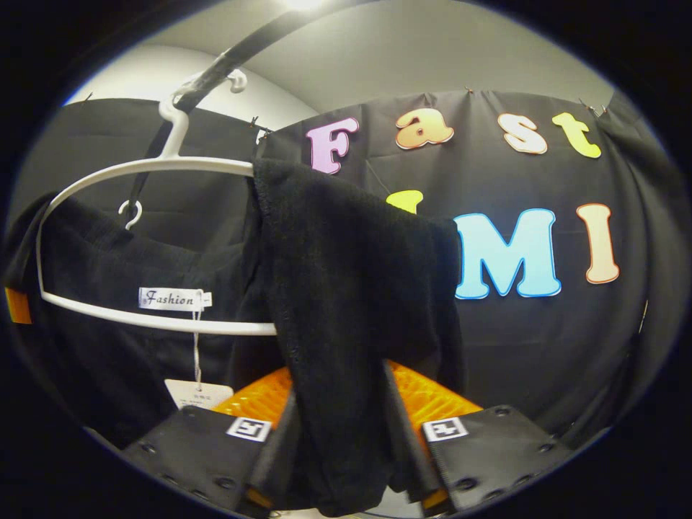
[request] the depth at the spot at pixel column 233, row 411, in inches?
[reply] Seen from the camera, the spot at pixel column 233, row 411 lies at a depth of 2.5 in.
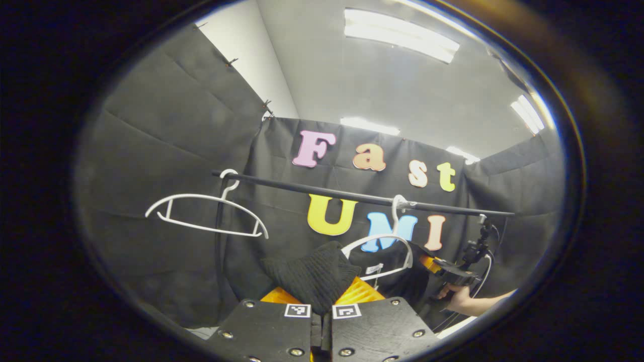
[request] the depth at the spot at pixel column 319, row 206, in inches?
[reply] Seen from the camera, the spot at pixel column 319, row 206 lies at a depth of 39.6 in.
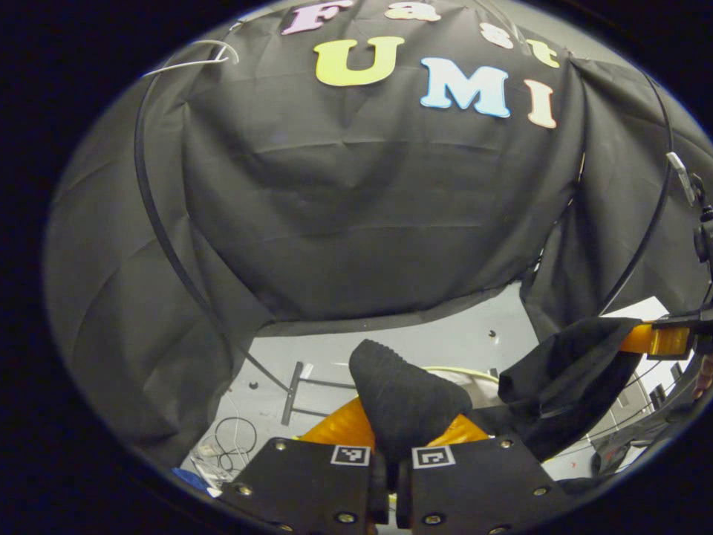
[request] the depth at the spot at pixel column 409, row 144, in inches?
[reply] Seen from the camera, the spot at pixel column 409, row 144 lies at a depth of 26.5 in.
